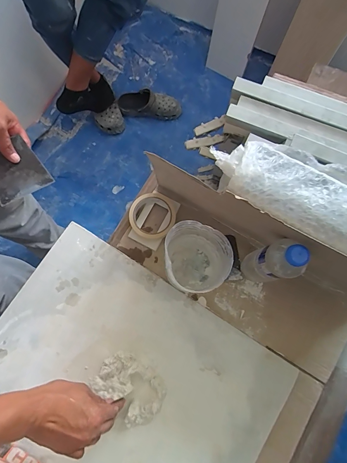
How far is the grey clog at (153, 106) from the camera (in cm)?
124.2
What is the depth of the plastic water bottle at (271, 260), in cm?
50.0
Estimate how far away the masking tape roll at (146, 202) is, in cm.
61.1
